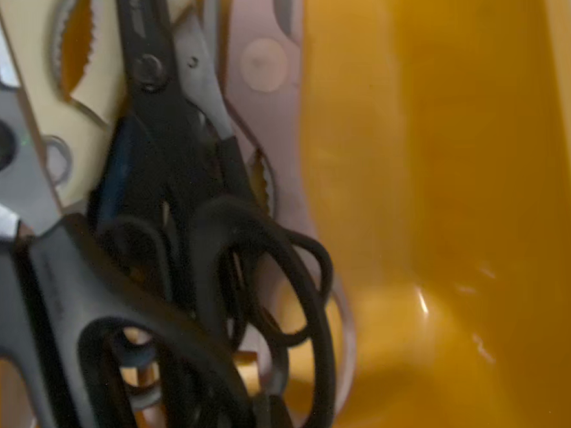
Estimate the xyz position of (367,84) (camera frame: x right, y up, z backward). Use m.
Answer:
(0.028, 0.042, -0.149)

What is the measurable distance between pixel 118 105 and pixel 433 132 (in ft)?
0.32

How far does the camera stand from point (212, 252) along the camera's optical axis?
0.11 metres

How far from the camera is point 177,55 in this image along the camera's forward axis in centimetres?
12.0

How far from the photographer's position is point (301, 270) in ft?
0.38

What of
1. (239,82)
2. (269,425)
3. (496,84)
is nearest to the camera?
(269,425)

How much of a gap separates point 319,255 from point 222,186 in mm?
35

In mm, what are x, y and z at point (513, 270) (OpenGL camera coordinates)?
(59, -13, -122)

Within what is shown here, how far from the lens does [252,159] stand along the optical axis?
141 millimetres

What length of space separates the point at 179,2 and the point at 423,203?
0.10 m

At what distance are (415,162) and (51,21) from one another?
0.12 meters

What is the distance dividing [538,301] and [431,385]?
0.06m

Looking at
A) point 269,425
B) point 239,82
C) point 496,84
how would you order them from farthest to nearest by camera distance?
1. point 239,82
2. point 496,84
3. point 269,425

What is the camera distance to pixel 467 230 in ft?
0.45

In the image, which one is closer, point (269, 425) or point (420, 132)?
point (269, 425)

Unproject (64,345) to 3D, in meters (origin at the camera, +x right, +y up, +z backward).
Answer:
(-0.042, -0.023, -0.081)

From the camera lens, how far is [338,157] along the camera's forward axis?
0.15 m

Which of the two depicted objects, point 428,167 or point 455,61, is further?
point 428,167

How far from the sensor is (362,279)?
159mm

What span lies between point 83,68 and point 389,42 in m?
0.10

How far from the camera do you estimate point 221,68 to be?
138mm

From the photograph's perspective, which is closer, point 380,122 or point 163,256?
point 163,256

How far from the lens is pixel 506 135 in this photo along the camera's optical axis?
4.41 inches
